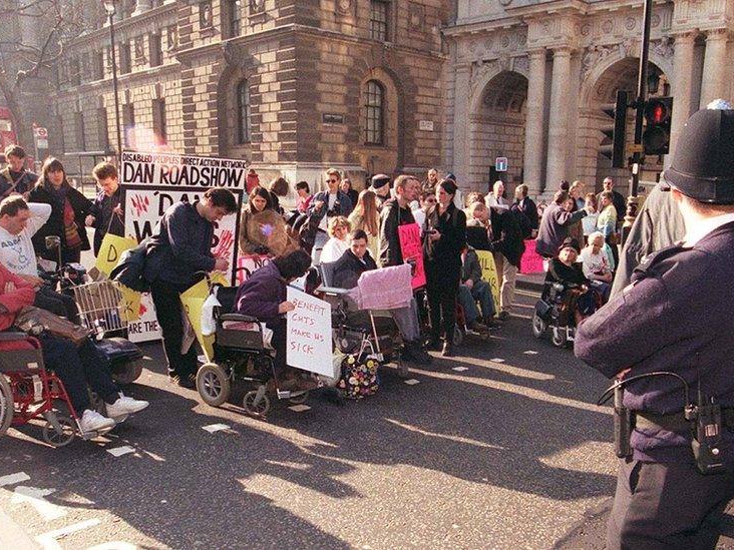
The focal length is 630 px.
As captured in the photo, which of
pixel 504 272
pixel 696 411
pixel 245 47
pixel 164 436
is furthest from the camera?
pixel 245 47

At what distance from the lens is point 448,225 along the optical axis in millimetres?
7339

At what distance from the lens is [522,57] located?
26.5 m

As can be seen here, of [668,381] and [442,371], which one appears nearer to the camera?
[668,381]

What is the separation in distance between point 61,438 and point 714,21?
878 inches

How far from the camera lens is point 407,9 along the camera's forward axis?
2994 cm

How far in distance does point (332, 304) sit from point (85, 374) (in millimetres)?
2485

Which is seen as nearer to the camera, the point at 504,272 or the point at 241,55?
the point at 504,272

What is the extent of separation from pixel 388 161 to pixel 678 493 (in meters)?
29.6

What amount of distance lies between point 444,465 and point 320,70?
81.7ft

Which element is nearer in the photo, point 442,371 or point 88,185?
point 442,371

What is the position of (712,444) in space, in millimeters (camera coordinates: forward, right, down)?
(1939, 1110, 546)

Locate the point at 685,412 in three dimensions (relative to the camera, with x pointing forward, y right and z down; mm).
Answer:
(1979, 1041, 450)

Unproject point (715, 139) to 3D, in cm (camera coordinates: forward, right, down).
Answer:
(198, 115, -45)

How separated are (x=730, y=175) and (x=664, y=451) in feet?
3.07

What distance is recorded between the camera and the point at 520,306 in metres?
10.6

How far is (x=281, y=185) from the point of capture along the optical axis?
31.8ft

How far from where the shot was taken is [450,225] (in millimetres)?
7341

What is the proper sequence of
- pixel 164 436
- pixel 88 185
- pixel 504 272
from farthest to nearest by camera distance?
pixel 88 185, pixel 504 272, pixel 164 436

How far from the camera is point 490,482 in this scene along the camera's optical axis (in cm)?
439

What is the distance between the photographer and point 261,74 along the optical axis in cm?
2848

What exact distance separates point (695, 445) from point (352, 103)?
92.0ft

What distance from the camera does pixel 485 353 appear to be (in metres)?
7.74
